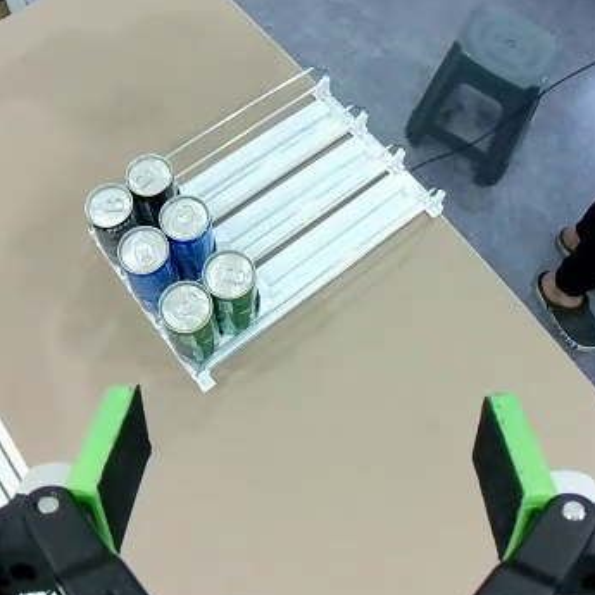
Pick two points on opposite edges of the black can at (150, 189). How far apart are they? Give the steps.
True size ≈ 4.6 cm
Opposite edges: (133, 195), (175, 183)
Size in the image = √((175 - 133)² + (195 - 183)²) = 44 px
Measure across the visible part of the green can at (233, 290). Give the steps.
True size ≈ 4.3 cm
Opposite edges: (211, 294), (255, 288)
Size in the image = √((255 - 211)² + (294 - 288)²) = 44 px
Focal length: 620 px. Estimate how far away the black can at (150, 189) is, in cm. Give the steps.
Depth = focal length × true size / size in the image = 620 × 4.6 / 44 = 64.8 cm
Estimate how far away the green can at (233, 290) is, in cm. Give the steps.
Depth = focal length × true size / size in the image = 620 × 4.3 / 44 = 60.6 cm
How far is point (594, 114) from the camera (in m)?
2.00
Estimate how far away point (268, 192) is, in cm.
78.6
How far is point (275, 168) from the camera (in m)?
0.80
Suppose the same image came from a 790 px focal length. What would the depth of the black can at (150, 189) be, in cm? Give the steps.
Depth = focal length × true size / size in the image = 790 × 4.6 / 44 = 82.6 cm
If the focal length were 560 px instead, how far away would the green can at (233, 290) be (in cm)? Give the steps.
Depth = focal length × true size / size in the image = 560 × 4.3 / 44 = 54.7 cm
